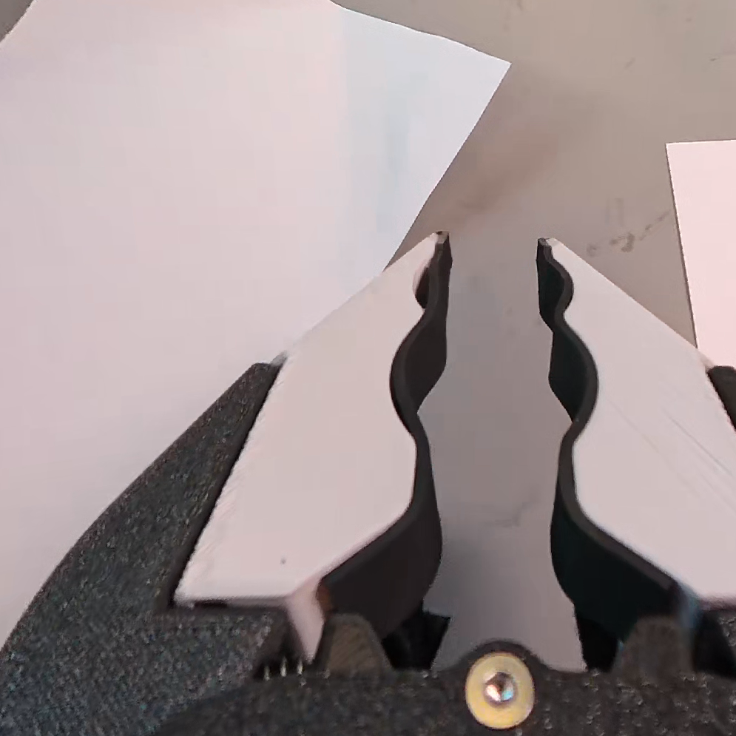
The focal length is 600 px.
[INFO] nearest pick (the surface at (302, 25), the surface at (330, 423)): The surface at (330, 423)
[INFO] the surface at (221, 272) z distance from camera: 23.3 centimetres
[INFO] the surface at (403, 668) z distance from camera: 17.6 centimetres
